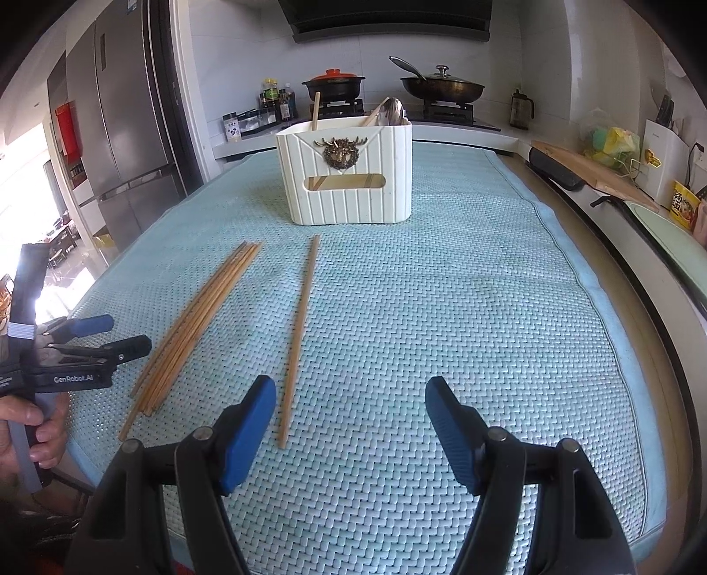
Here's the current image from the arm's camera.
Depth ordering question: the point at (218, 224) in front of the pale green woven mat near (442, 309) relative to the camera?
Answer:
nope
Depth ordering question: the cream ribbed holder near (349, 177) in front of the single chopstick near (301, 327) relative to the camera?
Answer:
nope
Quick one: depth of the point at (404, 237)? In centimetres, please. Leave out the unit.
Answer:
29.7
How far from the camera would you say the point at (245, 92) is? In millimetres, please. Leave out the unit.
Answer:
860
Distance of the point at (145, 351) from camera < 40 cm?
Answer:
yep
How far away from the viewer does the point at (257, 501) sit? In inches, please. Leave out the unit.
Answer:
4.8
